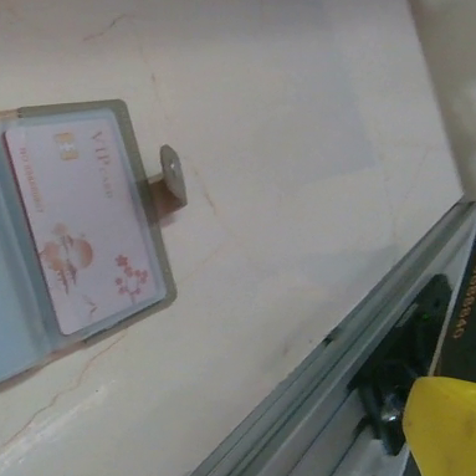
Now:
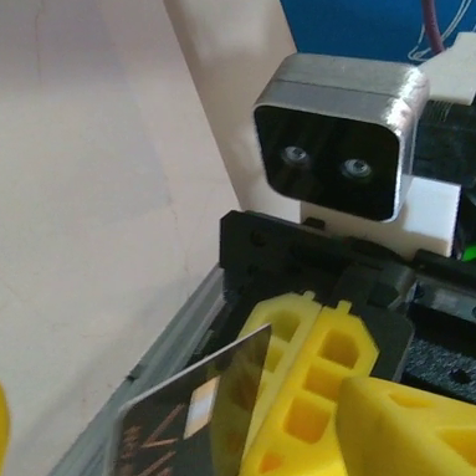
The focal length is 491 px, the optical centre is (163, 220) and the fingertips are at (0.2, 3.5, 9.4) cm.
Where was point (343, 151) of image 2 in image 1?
out of view
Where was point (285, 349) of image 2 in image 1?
out of view
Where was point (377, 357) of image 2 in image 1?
out of view
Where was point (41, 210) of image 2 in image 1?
[257, 157]
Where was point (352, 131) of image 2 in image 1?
out of view
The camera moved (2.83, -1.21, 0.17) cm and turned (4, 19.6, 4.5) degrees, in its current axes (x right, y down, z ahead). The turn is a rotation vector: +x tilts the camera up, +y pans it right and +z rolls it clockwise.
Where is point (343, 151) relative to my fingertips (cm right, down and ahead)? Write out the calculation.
Same point in image 1: out of view, so can't triangulate
Depth: about 13.4 cm
Right of the camera = (x - centre x) * depth / focal length = (343 - 163) * 13.4 / 491 = 4.9 cm
Down from the camera = (y - centre y) * depth / focal length = (151 - 220) * 13.4 / 491 = -1.9 cm
From the fingertips = (right, down, depth) - fingertips = (4.9, -1.9, 13.4) - (0.2, 3.5, 9.4) = (4.7, -5.4, 4.0) cm
If I closed now, would that point be between the fingertips? no
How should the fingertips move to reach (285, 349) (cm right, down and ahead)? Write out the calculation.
Same point in image 1: out of view, so can't triangulate
Depth: about 14.6 cm
Right of the camera = (x - centre x) * depth / focal length = (285 - 163) * 14.6 / 491 = 3.6 cm
Down from the camera = (y - centre y) * depth / focal length = (349 - 220) * 14.6 / 491 = 3.8 cm
From the fingertips = (right, down, depth) - fingertips = (3.6, 3.8, 14.6) - (0.2, 3.5, 9.4) = (3.4, 0.3, 5.2) cm
If I closed now, would that point be between the fingertips? no
